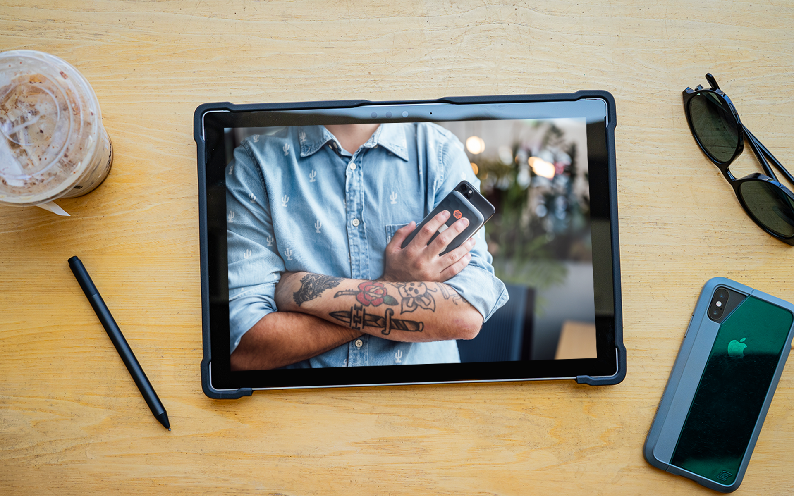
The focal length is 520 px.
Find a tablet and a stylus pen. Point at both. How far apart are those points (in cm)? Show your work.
Tablet: pixel (359, 214), depth: about 36.7 cm
Stylus pen: pixel (118, 340), depth: about 38.3 cm
Difference in the image plane: about 20.0 cm
Depth difference = 38.3 - 36.7 = 1.6 cm
Total distance = sqrt(difference in the image plane^2 + depth difference^2) = sqrt(20.0^2 + 1.6^2) = 20.1 cm
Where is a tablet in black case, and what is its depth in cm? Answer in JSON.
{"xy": [517, 239], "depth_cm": 37.0}
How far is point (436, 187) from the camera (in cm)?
36.7
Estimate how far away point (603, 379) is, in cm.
38.2
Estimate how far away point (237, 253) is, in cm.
37.4
